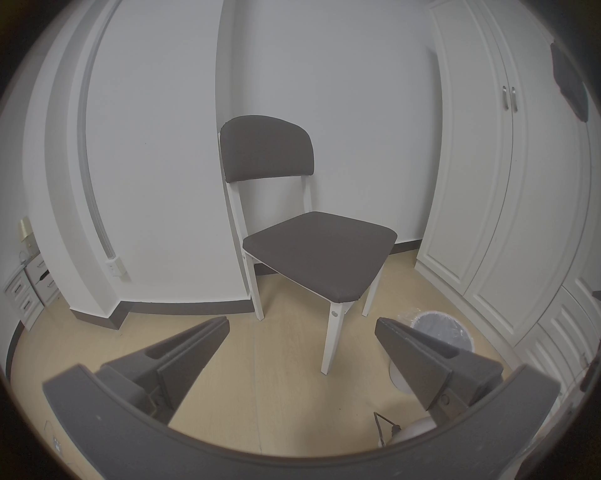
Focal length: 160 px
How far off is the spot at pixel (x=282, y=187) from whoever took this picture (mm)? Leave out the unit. 790
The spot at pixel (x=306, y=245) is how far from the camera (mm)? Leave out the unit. 425
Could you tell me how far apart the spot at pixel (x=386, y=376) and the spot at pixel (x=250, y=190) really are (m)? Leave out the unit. 0.992
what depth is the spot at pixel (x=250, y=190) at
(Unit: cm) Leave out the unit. 76.3
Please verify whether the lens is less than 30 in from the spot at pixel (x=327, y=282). Yes
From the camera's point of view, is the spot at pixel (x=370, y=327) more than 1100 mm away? No
